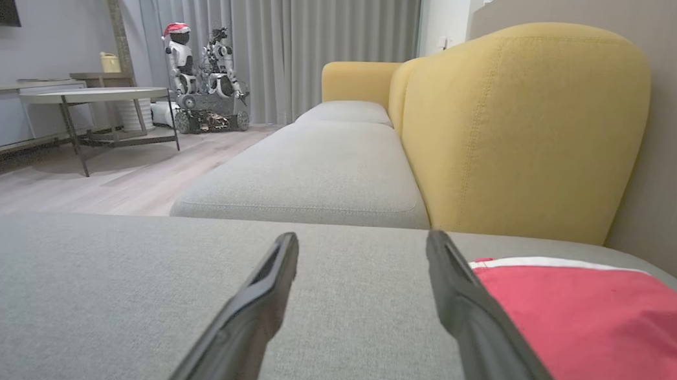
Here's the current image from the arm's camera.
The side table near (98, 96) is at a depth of 191.4 cm.
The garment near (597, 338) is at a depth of 17.2 cm.
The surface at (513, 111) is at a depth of 49.5 cm.
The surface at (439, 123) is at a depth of 69.3 cm.
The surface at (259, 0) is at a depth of 353.4 cm.
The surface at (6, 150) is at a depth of 202.3 cm.
